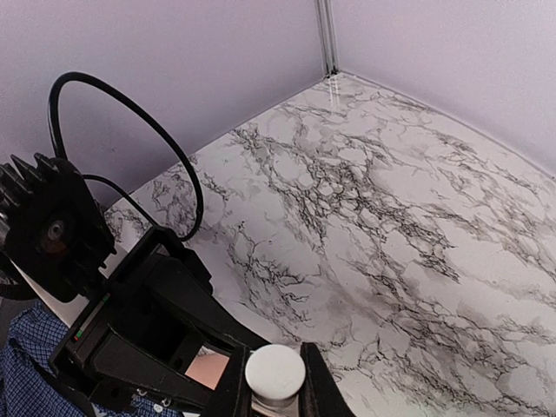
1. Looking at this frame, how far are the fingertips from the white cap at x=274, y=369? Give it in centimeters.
I'd put it at 2.4 centimeters.
